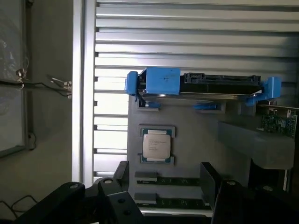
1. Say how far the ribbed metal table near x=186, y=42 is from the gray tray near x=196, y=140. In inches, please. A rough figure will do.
6 inches
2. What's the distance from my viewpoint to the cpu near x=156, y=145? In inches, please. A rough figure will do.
11 inches
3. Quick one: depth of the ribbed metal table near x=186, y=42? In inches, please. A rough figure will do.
12 inches
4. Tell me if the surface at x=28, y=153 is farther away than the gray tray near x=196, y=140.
Yes
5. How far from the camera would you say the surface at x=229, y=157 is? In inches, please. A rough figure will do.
12 inches
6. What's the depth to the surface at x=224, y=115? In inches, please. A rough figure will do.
11 inches
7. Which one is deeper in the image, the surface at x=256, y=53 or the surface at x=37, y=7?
The surface at x=37, y=7
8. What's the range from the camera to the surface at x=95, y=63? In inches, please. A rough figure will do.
12 inches
